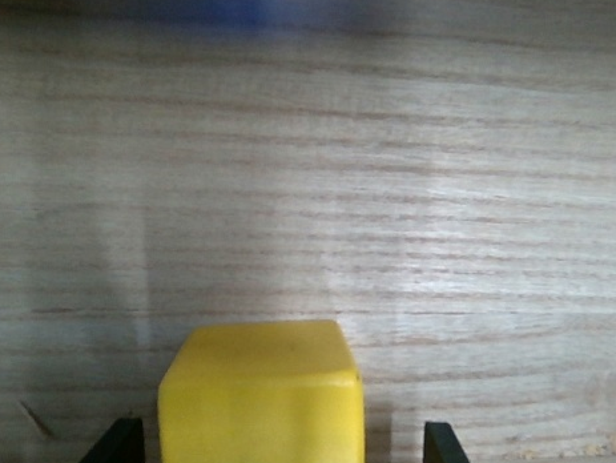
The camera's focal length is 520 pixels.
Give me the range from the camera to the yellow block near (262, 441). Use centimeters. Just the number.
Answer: 12.1
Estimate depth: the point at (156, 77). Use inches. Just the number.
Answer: 6.3
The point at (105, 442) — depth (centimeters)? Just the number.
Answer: 13.4
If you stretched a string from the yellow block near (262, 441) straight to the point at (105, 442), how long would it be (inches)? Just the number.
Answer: 1.8
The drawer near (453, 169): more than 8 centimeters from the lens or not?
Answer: yes
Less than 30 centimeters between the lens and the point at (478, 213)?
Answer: yes
